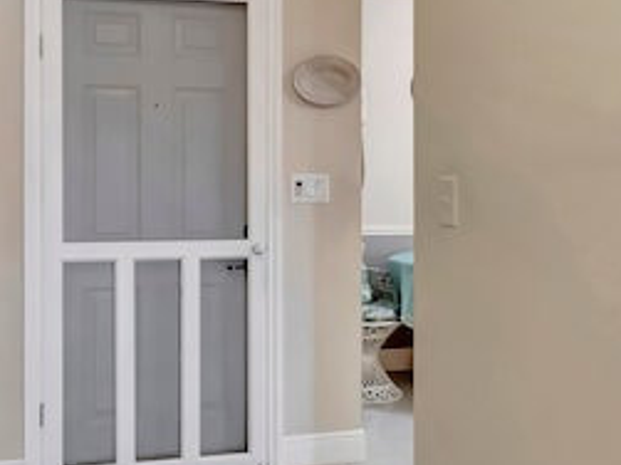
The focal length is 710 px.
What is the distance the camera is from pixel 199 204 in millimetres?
2929

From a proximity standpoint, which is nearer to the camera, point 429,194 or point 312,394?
point 429,194

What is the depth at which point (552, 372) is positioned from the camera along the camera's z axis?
1552 millimetres

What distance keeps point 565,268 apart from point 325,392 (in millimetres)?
1767

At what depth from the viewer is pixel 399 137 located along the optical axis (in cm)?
571

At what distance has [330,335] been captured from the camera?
3100 millimetres

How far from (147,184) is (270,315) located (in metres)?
0.75

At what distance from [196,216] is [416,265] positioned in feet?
3.85

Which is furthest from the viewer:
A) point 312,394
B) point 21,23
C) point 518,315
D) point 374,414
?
point 374,414

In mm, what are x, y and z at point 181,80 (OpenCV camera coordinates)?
(-542, -635, 2869)

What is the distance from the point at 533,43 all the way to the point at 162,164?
1699 mm

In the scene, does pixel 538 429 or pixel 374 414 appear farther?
pixel 374 414

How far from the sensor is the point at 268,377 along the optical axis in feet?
9.87

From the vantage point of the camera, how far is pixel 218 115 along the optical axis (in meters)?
2.93

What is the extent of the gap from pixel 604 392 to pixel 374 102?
4392 mm

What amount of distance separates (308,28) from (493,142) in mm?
1481

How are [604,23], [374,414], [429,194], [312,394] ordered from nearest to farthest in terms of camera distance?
[604,23], [429,194], [312,394], [374,414]

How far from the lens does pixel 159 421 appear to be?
2934mm

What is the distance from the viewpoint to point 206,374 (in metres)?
2.99

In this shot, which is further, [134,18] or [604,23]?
[134,18]

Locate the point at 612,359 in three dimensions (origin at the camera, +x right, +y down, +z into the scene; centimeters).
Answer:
(56, 24, 140)

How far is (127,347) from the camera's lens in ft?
9.40

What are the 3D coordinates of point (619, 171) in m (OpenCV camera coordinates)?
(0.57, -0.12, 1.37)
